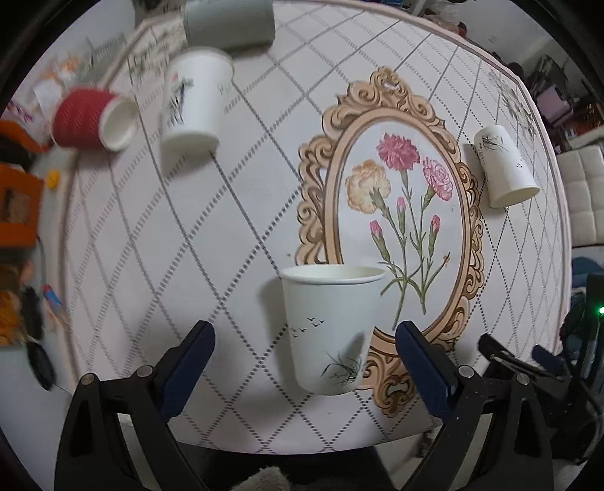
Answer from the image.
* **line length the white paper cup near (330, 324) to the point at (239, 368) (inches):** 4.4
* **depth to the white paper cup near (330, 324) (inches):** 5.3
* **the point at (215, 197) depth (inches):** 7.7
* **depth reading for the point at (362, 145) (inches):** 8.1
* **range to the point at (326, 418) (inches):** 7.6
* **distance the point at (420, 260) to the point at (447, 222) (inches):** 2.2
